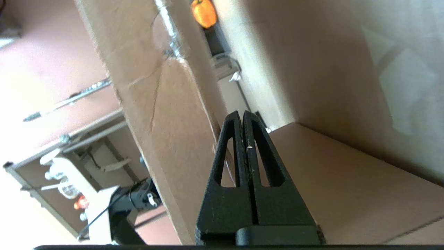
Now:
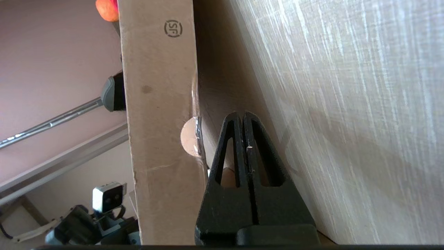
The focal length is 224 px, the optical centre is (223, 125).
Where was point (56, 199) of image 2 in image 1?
[128, 141]
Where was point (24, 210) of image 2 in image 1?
[106, 147]
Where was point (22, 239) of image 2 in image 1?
[107, 170]
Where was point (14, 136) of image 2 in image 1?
[97, 85]
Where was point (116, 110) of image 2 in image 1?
hidden
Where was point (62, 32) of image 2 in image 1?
out of view
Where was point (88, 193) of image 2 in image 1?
hidden
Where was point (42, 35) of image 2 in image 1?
out of view
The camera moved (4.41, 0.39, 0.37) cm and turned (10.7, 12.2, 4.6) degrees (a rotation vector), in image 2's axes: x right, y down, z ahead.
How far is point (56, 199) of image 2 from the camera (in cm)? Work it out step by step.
Same point in image 1: (128, 141)
Lens distortion: small
With the camera's turn undone = (128, 141) rotated by (-10.7, -12.2, -4.6) degrees = (64, 200)
Parallax in x = 64 − 56 = 8 px, too small to triangulate
Estimated depth ≈ 100.1 cm
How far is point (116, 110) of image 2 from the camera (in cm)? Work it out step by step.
Same point in image 1: hidden, so can't triangulate
Estimated depth ≈ 102.5 cm
